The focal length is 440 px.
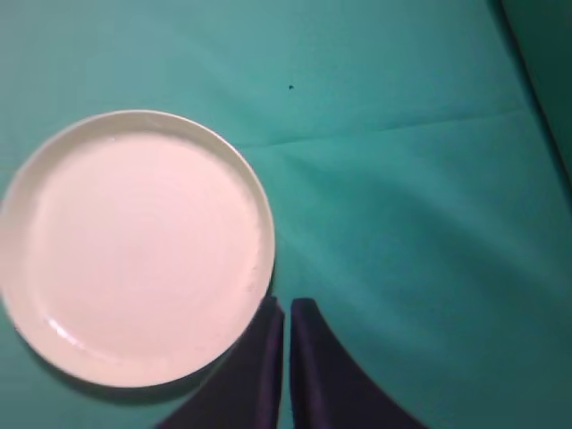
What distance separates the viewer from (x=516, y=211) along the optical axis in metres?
0.327

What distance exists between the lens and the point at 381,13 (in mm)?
355

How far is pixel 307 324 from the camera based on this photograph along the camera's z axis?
0.097 meters

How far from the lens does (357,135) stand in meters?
0.337

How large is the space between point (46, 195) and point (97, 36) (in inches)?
5.14

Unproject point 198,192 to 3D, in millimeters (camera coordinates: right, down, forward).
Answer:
(-66, -4, 324)

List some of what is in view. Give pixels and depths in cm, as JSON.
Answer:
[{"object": "plate", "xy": [137, 247], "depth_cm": 31.6}]

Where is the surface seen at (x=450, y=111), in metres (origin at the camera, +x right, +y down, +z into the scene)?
(0.126, -0.068, 0.342)

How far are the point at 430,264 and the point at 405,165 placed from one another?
0.075m

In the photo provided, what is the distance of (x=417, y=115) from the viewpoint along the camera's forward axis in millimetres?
341

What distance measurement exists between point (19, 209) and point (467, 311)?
321 mm

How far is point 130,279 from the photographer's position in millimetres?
311

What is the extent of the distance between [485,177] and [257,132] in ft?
0.576

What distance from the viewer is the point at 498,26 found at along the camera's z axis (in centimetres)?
35.5

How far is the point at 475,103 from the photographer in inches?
13.51
